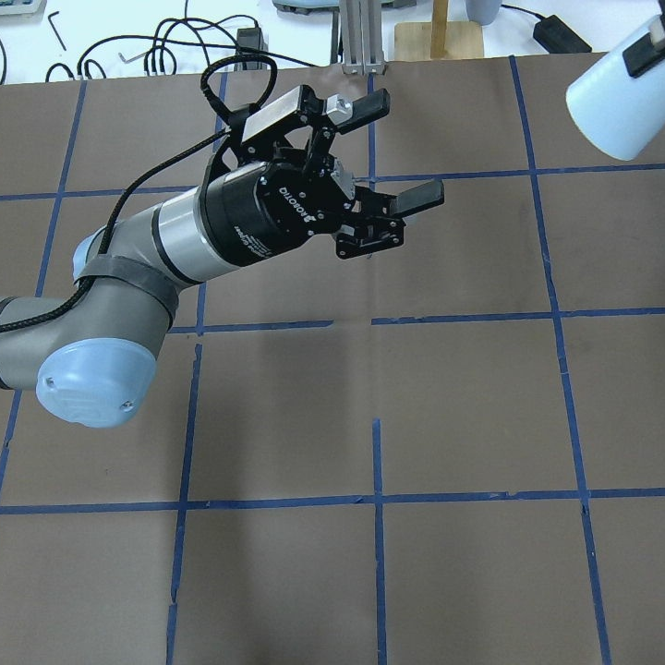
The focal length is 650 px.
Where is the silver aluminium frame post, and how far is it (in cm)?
(362, 20), 97.0 cm
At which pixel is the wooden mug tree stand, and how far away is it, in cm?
(441, 38), 114.8 cm
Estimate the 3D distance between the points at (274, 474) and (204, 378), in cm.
16.7
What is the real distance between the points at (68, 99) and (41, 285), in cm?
36.0
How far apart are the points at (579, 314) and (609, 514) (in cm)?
26.3
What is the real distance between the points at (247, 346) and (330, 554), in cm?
29.3
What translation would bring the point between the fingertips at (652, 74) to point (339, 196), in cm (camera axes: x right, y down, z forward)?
-23.6, 9.0, 0.6
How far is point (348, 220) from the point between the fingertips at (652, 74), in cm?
25.3
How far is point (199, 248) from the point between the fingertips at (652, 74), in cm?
37.1
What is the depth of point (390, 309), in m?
0.90
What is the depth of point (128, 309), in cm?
50.0
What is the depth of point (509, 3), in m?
1.22
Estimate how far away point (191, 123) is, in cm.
104.4
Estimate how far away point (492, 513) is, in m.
0.77
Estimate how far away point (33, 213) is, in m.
0.99
